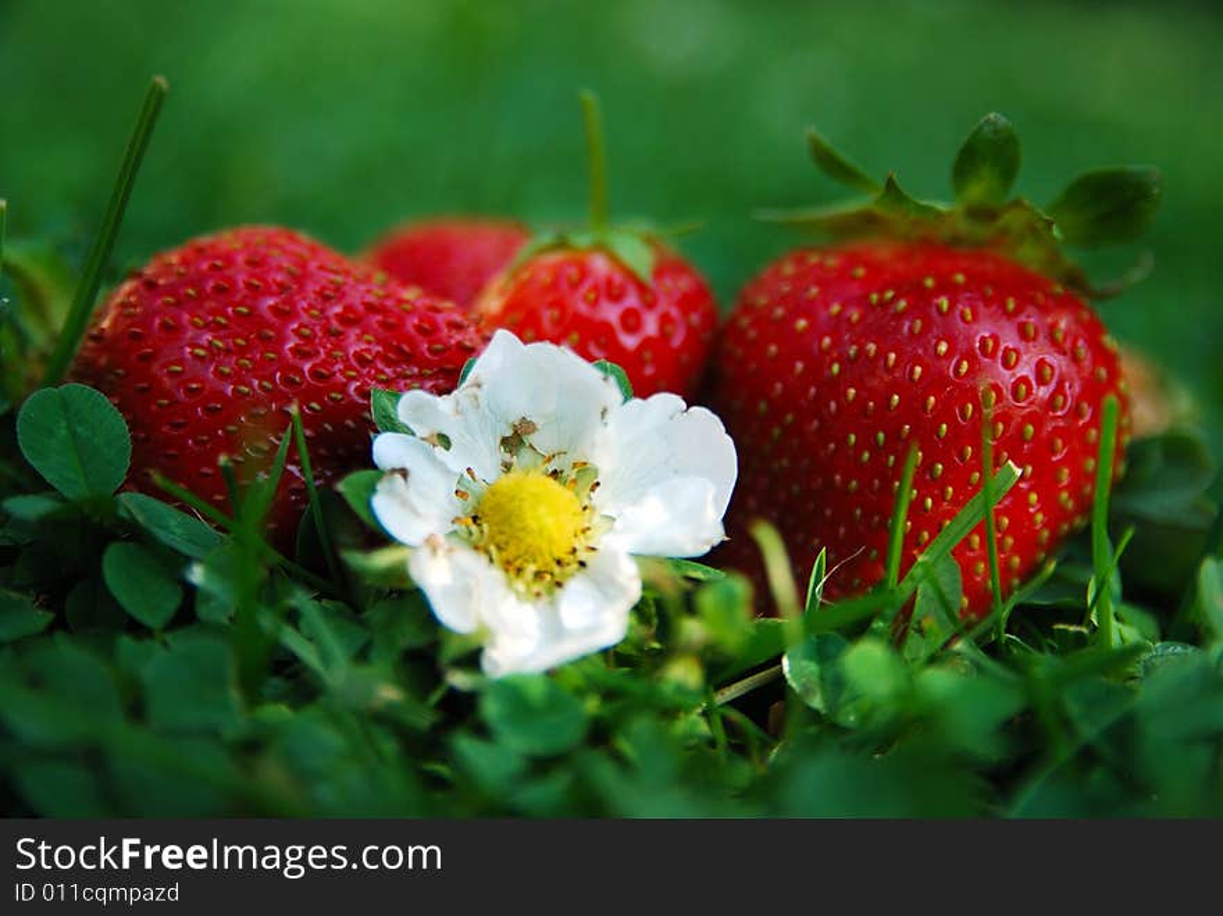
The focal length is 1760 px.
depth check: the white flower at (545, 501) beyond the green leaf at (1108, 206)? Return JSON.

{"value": false}

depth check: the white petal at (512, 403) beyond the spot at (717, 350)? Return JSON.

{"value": false}

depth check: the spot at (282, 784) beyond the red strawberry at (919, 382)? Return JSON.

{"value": false}

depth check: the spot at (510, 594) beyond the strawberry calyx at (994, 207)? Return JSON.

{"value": false}

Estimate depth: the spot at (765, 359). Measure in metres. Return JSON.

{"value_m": 0.137}

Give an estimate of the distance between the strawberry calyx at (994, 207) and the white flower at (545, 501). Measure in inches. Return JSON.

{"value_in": 1.8}

